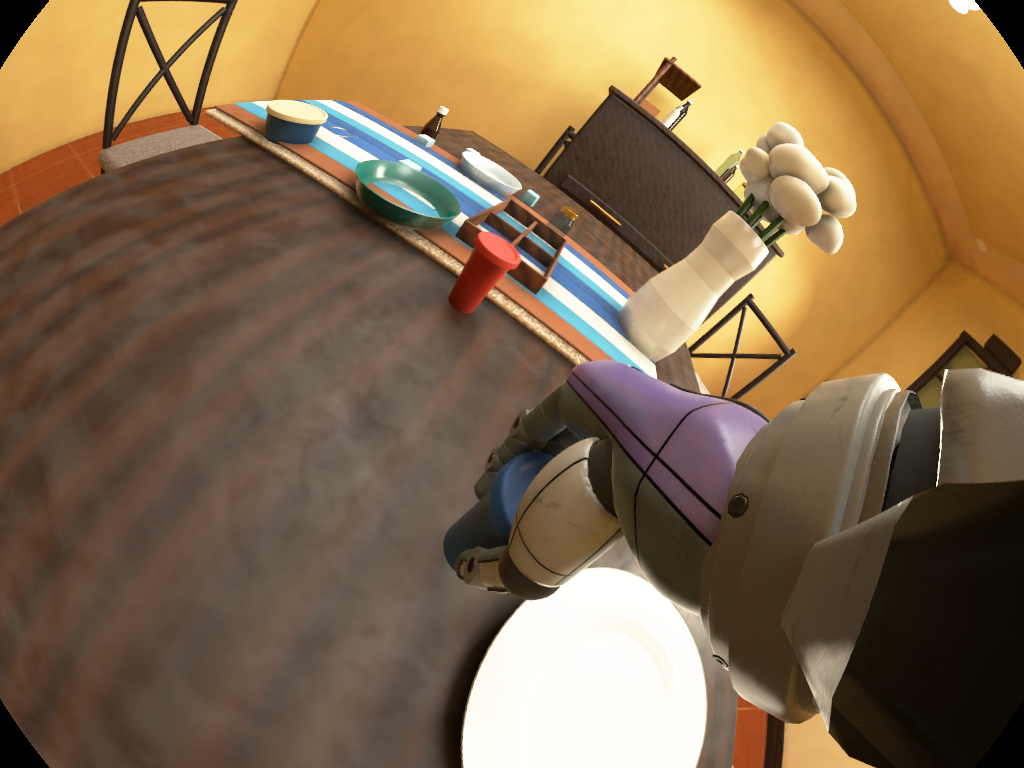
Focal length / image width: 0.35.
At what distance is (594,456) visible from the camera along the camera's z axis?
8.9 cm

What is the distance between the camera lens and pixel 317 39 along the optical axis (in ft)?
5.712

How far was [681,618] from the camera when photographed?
0.273 m

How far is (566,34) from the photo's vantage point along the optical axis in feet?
5.147

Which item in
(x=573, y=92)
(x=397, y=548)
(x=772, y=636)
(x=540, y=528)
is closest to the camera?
(x=772, y=636)

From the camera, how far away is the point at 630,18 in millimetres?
1389

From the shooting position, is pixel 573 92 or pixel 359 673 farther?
pixel 573 92

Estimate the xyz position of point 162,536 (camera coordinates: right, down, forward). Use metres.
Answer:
(-0.190, 0.083, 0.118)

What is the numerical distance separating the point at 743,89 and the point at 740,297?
155.9cm

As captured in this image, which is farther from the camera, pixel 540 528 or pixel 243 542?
pixel 243 542

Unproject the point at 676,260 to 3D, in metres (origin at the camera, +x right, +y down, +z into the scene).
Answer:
(0.898, -0.674, 1.761)

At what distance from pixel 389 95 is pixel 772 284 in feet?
10.703

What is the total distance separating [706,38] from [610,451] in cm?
285.1

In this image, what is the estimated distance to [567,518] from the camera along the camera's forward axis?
0.284 ft

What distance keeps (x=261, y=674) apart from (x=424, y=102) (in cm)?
299.3

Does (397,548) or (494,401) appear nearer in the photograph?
(397,548)

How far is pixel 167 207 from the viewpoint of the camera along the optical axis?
0.220 m

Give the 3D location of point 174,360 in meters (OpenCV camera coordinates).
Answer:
(-0.233, -0.016, 0.173)

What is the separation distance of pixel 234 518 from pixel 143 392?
0.108 m

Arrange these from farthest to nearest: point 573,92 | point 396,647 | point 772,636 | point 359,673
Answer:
point 573,92 > point 396,647 > point 359,673 > point 772,636

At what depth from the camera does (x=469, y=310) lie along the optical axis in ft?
1.294

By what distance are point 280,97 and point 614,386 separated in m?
3.956

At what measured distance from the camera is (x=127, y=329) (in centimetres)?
15.4
